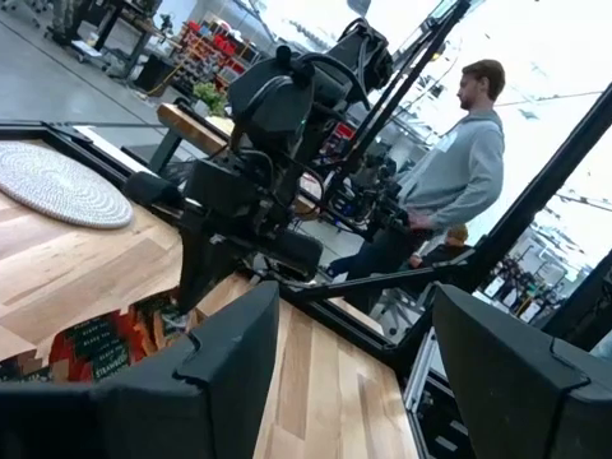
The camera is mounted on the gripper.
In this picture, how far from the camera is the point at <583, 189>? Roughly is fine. 12 feet
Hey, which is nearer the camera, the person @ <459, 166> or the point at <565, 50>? The person @ <459, 166>
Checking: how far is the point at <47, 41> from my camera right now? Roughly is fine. 16 feet
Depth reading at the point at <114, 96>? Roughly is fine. 16 feet
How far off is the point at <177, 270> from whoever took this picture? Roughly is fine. 2 feet
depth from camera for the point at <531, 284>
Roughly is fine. 13 feet
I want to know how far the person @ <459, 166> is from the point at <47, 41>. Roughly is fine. 16 feet
